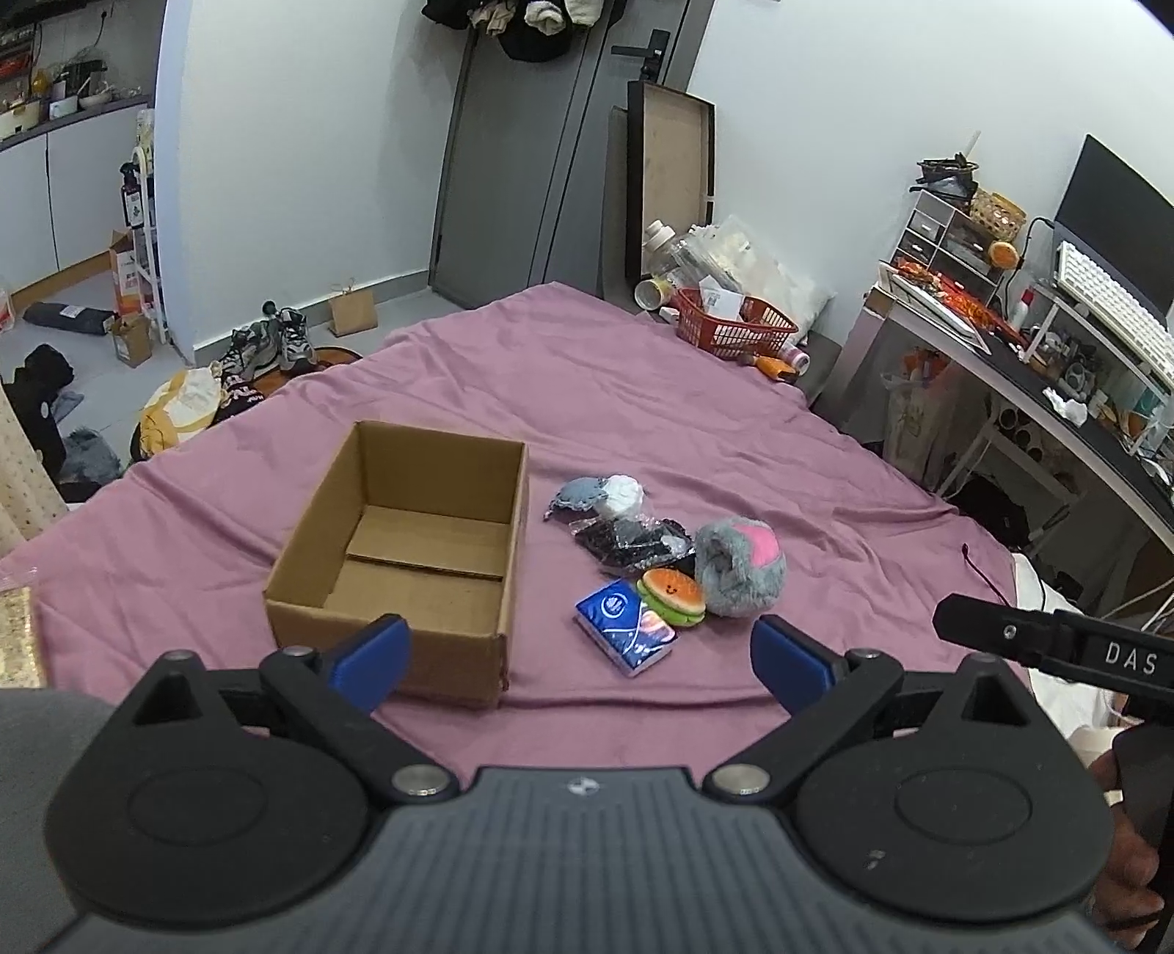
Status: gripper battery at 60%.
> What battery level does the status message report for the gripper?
The gripper battery is at 60%.
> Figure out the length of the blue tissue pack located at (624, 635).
0.075 m
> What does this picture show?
It shows a gripper facing a cloth-covered surface with an open cardboard box and a small group of items, in a cluttered room.
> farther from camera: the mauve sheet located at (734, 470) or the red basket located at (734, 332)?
the red basket
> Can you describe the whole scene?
An open cardboard box sits on a pinkish-purple sheet beside a small cluster of items, including a burger toy, a blue packet and a fluffy grey object. Behind them are a door, a pair of shoes and a red basket, with a cluttered desk holding a screen and a white keyboard on the right. Two dark gripper jaws with blue pads reach in from the bottom.
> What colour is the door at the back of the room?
The door is grey.
